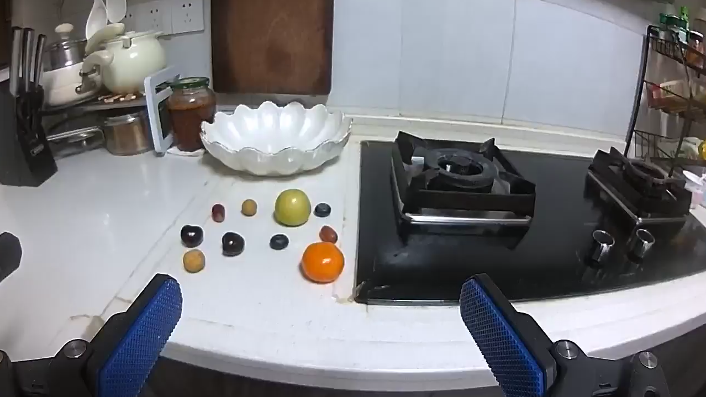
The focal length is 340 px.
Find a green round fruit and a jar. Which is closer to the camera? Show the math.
Green round fruit: pixel (293, 209), depth ≈ 43.3 cm
Jar: pixel (191, 102), depth ≈ 62.6 cm
Compare the depths: 43.3 < 62.6
Closer: green round fruit
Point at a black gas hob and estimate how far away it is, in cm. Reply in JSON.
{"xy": [541, 259], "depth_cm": 36.0}
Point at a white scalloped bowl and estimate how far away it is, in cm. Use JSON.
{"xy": [271, 139], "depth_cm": 70.9}
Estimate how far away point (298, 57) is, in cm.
68.4
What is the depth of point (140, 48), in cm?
60.9
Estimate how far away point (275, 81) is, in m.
0.713
